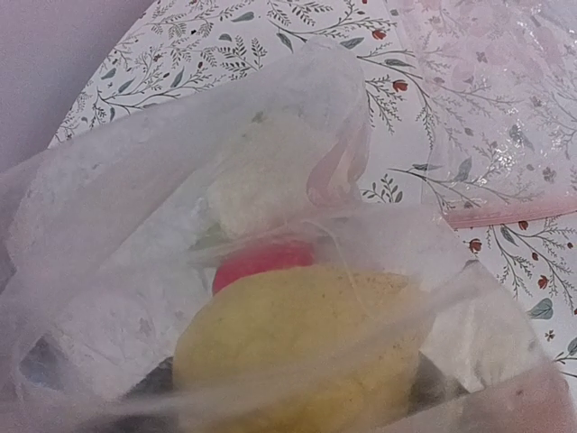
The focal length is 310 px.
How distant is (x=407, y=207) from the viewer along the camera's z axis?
0.245 meters

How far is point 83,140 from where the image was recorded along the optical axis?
1.178 feet

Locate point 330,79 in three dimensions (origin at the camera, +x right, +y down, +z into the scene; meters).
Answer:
(0.041, -0.134, 0.285)

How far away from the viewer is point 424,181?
246mm

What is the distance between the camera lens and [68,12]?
0.330 m

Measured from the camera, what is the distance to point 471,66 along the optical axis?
25.6 cm

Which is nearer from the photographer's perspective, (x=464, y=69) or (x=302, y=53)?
(x=464, y=69)

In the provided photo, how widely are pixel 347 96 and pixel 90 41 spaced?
1.500 ft

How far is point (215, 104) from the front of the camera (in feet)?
1.012

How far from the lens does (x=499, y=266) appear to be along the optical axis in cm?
21.6

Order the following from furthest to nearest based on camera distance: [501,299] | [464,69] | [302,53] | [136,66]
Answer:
1. [136,66]
2. [302,53]
3. [464,69]
4. [501,299]

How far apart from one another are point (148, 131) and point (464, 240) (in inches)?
13.55

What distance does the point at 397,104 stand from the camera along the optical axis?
10.50 inches

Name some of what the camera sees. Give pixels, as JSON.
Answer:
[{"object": "yellow lemon", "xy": [298, 343]}]

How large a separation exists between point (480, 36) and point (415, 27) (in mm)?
79

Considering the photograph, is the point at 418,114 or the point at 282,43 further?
the point at 282,43

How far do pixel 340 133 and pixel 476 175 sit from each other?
129 mm

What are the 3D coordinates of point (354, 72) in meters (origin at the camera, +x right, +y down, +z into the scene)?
(0.066, -0.144, 0.284)
